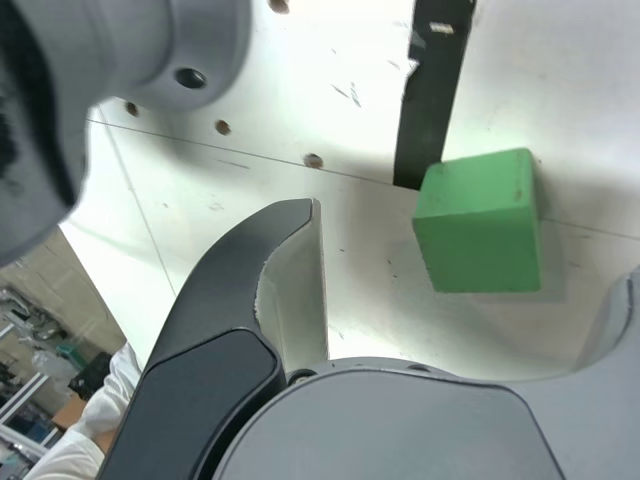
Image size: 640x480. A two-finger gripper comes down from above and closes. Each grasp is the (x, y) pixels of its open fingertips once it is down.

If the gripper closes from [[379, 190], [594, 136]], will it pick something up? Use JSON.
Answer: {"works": true}

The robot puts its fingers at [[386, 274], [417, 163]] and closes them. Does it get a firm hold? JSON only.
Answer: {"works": false, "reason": "slips"}

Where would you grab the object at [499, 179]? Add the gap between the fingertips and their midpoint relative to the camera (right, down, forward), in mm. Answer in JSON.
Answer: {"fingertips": [[410, 216], [571, 198]], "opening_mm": 63, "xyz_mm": [70, -13, 164]}

